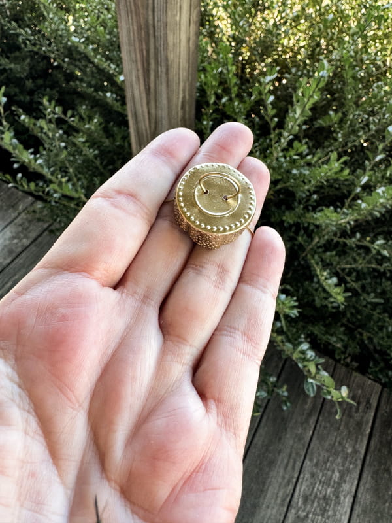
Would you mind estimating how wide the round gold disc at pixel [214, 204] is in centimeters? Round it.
around 2 cm
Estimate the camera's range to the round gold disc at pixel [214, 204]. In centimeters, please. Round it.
around 17 cm
